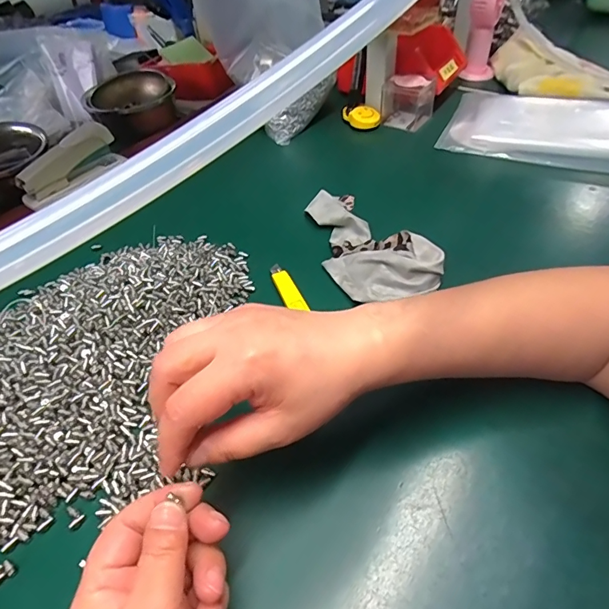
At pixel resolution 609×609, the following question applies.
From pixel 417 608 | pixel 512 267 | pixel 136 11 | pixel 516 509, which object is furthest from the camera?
pixel 136 11

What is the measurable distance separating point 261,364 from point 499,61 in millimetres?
759

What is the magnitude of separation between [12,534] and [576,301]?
0.38 m

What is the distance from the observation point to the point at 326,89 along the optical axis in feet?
2.05

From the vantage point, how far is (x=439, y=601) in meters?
0.24

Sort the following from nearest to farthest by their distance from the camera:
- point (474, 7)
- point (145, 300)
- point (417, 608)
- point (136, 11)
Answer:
point (417, 608)
point (145, 300)
point (474, 7)
point (136, 11)

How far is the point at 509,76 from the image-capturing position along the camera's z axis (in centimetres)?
66.7

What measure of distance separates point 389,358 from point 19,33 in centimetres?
79.7

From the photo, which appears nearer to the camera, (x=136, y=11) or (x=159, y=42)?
(x=159, y=42)

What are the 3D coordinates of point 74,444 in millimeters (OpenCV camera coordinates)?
(-158, 96, 304)

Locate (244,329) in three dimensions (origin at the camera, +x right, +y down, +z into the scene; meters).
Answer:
(-0.030, 0.013, 0.225)

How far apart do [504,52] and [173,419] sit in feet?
2.66

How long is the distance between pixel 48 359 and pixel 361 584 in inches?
10.53

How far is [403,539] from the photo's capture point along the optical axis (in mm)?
258

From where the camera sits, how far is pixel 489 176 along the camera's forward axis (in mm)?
523

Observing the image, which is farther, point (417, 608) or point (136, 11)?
point (136, 11)

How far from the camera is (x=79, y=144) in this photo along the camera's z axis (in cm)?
50.5

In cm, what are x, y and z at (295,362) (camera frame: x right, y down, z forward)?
(-0.4, 2.9, 22.0)

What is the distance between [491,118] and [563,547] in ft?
1.73

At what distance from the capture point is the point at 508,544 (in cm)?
25.2

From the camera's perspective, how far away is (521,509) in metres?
0.26

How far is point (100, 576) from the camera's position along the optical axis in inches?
8.07

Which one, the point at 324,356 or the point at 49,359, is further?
the point at 49,359
